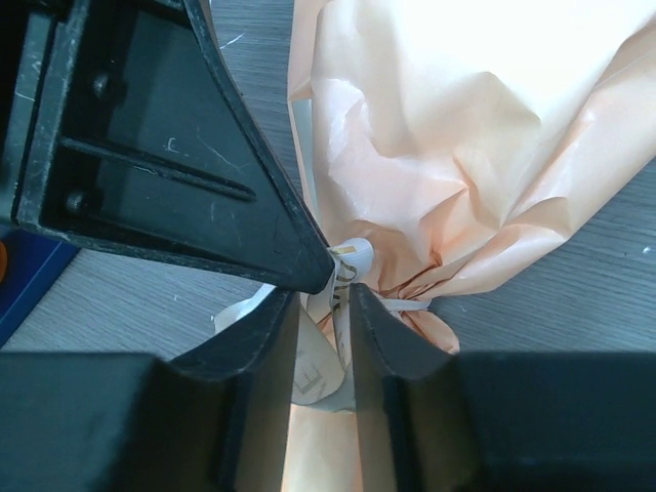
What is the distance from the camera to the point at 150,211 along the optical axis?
11.0 centimetres

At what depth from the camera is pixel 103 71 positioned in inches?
3.82

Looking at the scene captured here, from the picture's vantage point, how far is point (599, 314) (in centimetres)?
19.4

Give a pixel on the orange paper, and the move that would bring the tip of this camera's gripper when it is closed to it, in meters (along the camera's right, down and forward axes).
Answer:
(451, 113), offset (0.045, -0.063, -0.012)

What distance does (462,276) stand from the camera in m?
0.17

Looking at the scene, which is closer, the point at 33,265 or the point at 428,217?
the point at 428,217

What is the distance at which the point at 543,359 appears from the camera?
3.5 centimetres

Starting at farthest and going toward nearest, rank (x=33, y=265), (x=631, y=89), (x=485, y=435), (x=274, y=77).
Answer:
(x=33, y=265) > (x=274, y=77) > (x=631, y=89) > (x=485, y=435)

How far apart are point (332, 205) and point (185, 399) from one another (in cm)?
12.3

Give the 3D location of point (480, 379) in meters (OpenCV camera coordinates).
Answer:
(0.013, 0.011, 0.034)

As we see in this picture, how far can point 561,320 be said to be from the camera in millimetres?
199

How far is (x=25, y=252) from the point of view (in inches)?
13.41

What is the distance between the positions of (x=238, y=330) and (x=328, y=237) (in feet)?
0.26

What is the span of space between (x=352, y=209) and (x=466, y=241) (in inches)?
1.80

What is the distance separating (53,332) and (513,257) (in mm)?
338

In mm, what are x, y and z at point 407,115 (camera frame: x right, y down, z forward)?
(28, -47, 145)

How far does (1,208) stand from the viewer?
9.1cm

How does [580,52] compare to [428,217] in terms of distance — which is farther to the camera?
[428,217]
